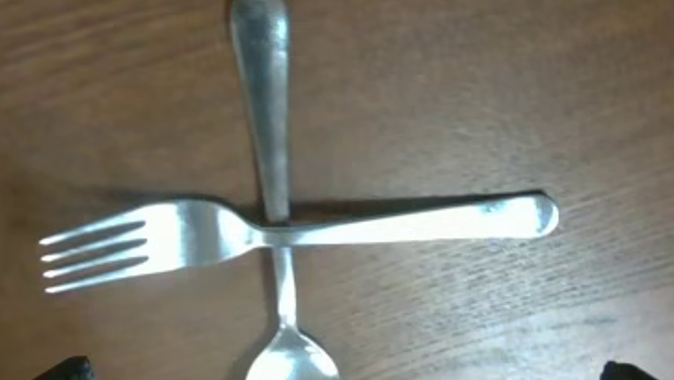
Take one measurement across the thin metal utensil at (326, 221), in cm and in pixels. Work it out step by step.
True span ≈ 18.9 cm
Endpoints: (45, 254), (546, 196)
Apparent span = √((546 − 45)² + (254 − 196)²) = 504 px
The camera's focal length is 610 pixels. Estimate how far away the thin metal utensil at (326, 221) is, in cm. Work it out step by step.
Depth = focal length × true span / apparent span = 610 × 18.9 / 504 = 22.9 cm
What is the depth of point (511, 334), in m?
0.27
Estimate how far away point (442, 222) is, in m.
0.24
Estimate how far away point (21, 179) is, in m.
0.20
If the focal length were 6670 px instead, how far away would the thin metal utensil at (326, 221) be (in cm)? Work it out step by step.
Depth = focal length × true span / apparent span = 6670 × 18.9 / 504 = 250.1 cm
